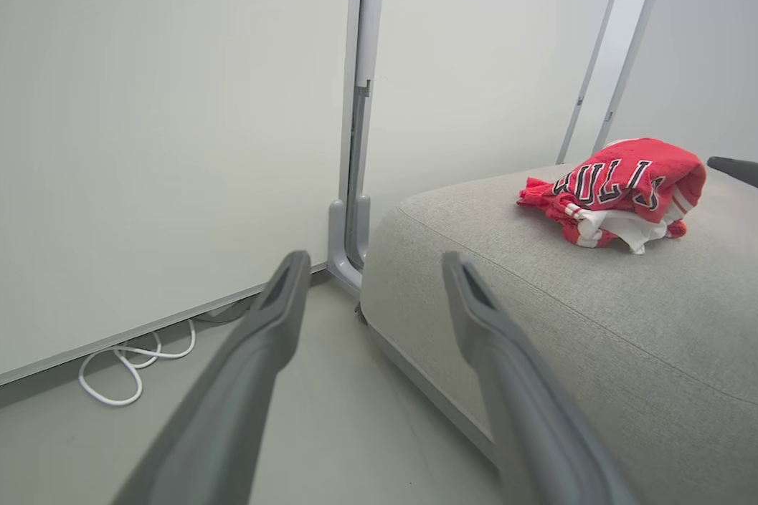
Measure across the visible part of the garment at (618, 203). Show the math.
Actual size ≈ 13.5 cm
Edge pixels: (597, 152), (639, 253)
Size in pixels = √((639 − 597)² + (253 − 152)²) = 109 px
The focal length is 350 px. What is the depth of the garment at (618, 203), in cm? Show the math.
Depth = focal length × actual size ÷ size in pixels = 350 × 13.5 ÷ 109 = 43.3 cm
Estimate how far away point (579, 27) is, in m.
1.195
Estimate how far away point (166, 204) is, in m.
0.578
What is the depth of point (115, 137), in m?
0.494
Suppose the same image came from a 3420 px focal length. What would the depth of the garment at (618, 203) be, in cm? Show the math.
Depth = focal length × actual size ÷ size in pixels = 3420 × 13.5 ÷ 109 = 423.6 cm
